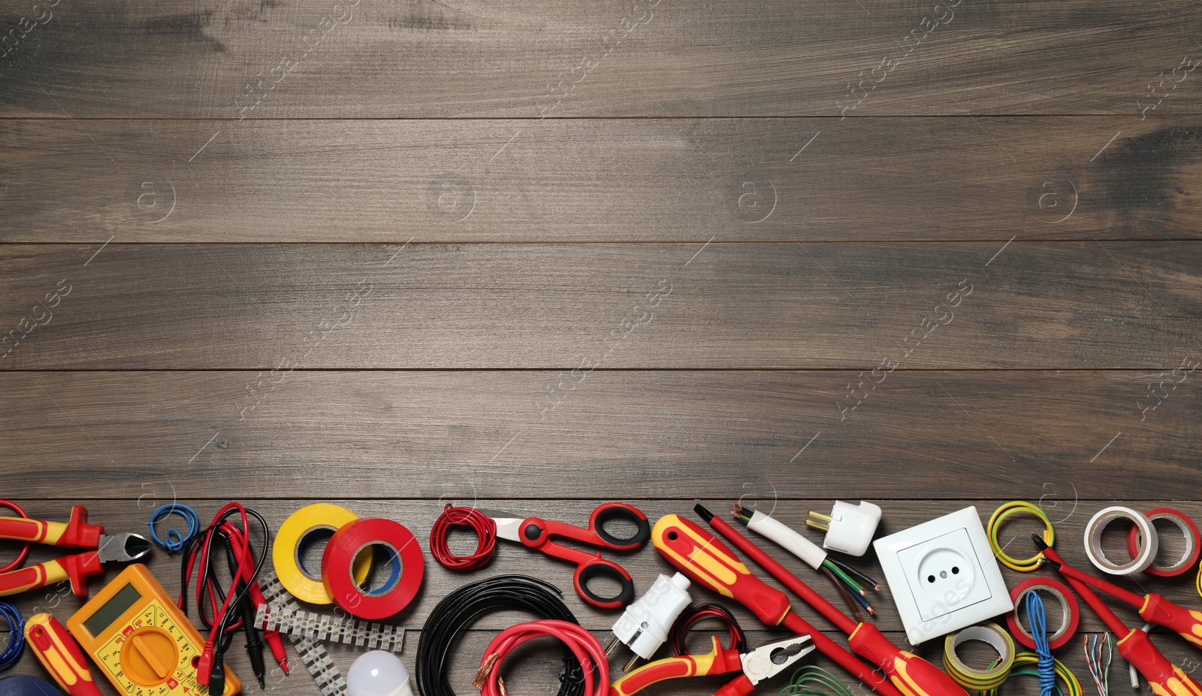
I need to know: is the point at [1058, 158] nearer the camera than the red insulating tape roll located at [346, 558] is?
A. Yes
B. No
B.
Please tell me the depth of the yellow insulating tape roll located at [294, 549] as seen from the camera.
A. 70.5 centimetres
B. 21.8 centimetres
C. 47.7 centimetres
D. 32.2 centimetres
A.
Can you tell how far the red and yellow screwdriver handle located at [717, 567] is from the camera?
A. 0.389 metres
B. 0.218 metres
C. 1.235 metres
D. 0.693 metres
D.
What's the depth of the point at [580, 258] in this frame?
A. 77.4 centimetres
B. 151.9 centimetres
A.
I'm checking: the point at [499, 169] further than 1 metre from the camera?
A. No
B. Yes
A.
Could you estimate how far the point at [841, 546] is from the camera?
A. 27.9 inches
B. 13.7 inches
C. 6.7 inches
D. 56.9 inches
A.
